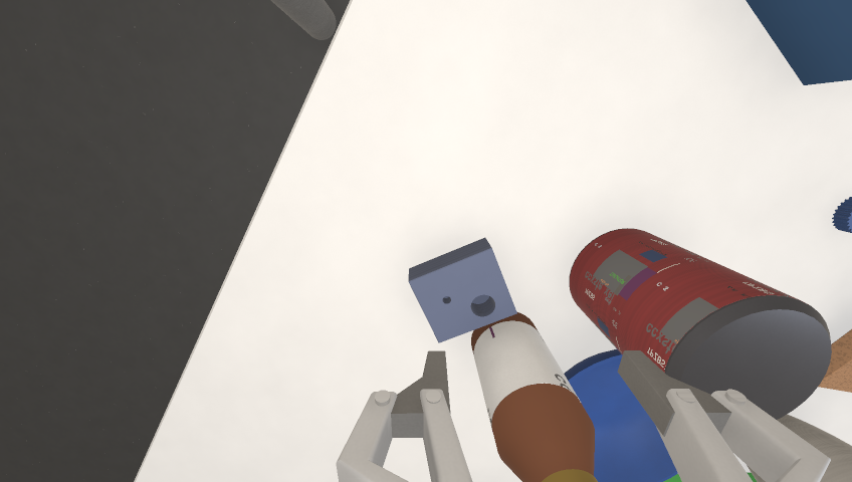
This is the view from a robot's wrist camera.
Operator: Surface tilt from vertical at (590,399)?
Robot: about 90°
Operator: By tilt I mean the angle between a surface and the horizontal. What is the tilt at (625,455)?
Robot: about 47°
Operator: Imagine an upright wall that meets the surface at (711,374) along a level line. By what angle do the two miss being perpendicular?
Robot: about 0°
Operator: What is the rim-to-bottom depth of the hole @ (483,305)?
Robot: about 1.8 centimeters
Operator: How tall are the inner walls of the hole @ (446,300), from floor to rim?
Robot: about 0.8 centimeters
